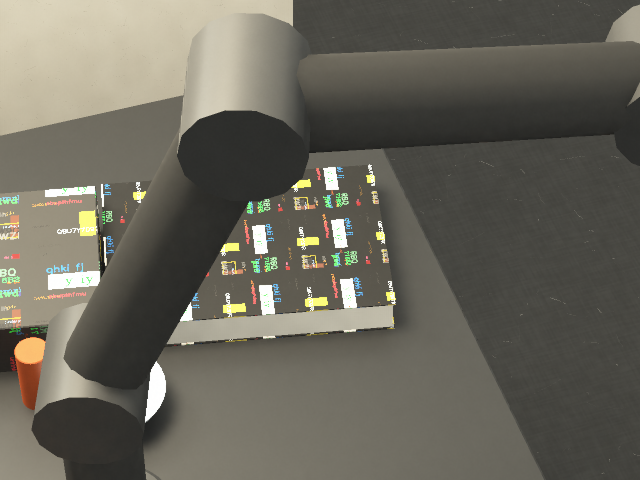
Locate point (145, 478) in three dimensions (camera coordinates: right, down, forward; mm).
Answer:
(-119, 162, 1384)

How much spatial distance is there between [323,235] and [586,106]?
0.46m

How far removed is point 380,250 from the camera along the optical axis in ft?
5.22

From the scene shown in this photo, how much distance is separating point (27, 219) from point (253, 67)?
53.3cm

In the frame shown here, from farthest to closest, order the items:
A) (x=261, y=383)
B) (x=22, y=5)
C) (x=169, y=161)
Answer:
(x=22, y=5), (x=261, y=383), (x=169, y=161)

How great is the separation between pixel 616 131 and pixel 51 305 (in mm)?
511

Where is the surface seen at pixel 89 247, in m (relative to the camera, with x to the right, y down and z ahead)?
(-0.177, 0.006, 1.563)

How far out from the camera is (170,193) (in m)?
1.15

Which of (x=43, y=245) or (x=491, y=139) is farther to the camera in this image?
(x=43, y=245)

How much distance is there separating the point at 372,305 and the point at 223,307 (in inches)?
4.48

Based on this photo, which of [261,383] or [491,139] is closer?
[491,139]

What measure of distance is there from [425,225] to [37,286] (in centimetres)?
118.5

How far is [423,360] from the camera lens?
5.105 ft

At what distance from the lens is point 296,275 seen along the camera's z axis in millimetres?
1574

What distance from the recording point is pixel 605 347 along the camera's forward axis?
8.298 ft

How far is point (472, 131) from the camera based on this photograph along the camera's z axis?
115.3 cm

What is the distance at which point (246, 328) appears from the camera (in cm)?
156.0

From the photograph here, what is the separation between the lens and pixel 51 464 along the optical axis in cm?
148.9

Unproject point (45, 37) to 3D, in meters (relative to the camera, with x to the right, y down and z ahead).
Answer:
(-0.254, -0.188, 1.883)

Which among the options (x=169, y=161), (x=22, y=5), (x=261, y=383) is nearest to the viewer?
(x=169, y=161)

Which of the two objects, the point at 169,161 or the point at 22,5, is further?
the point at 22,5

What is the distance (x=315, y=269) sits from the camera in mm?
1579

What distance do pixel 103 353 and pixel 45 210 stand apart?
36.4cm
